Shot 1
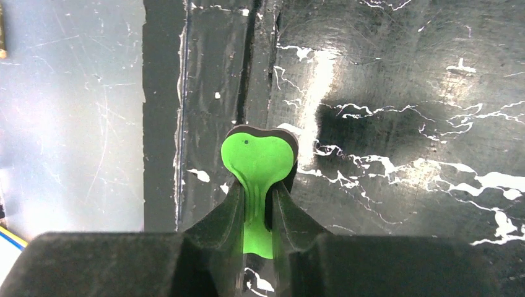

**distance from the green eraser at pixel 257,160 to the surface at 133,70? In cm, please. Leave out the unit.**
23.7

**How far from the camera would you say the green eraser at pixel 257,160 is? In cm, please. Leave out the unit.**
12.6

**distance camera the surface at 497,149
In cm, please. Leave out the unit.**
17.7

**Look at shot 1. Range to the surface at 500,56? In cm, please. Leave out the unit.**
16.4

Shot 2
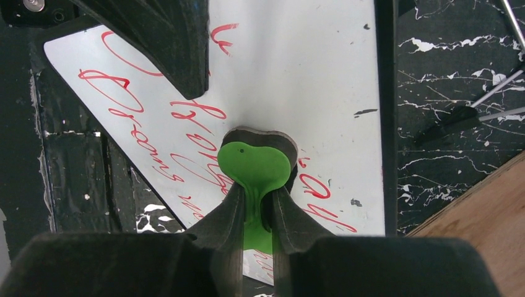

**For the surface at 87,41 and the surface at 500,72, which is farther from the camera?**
surface at 500,72

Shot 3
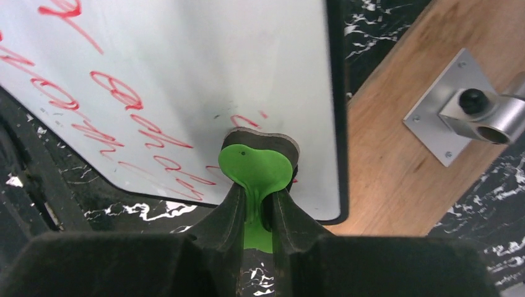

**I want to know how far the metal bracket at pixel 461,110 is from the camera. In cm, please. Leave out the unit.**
27.6

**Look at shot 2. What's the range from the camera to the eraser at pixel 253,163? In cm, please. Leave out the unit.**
12.2

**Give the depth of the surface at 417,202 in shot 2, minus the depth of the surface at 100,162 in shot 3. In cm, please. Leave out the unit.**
13.6

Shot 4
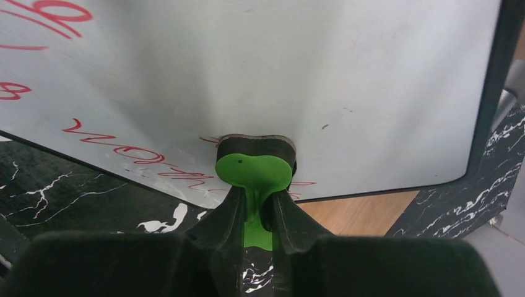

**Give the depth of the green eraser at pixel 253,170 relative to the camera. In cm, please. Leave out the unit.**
12.1

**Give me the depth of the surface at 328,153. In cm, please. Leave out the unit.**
13.7

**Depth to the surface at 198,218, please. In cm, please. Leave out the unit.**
25.9

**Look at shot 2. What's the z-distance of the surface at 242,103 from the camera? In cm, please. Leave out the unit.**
12.6

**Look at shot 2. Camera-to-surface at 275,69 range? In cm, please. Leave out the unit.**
10.6

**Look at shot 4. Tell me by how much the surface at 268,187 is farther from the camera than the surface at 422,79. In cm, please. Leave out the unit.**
3.0

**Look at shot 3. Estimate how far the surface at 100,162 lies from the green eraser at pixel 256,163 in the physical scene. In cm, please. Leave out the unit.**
15.9

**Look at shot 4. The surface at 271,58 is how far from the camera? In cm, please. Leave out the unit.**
9.1

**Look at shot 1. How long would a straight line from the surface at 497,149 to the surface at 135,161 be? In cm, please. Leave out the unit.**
35.1

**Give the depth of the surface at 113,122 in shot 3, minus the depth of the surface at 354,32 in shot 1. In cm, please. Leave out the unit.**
-3.2

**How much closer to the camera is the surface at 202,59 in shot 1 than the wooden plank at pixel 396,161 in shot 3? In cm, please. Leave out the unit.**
5.4

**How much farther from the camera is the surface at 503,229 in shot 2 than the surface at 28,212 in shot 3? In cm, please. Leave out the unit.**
11.1

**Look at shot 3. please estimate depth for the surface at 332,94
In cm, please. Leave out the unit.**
10.6

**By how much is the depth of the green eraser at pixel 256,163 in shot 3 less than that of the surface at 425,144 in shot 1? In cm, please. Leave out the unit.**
7.4

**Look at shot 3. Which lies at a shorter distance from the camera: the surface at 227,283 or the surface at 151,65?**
surface at 227,283

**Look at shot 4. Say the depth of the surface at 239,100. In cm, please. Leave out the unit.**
10.8

